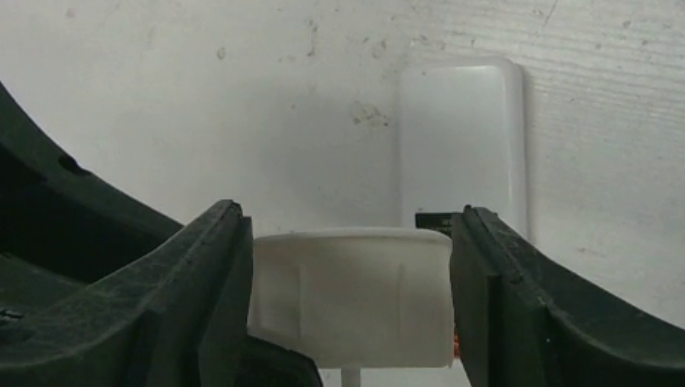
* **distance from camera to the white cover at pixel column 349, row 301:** 15 cm
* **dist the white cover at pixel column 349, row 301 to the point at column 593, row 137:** 15 cm
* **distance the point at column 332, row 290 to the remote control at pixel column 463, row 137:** 14 cm
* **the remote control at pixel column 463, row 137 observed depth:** 27 cm
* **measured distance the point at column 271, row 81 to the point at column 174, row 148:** 8 cm
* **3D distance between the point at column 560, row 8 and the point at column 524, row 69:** 3 cm
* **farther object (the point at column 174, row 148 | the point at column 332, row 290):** the point at column 174, row 148
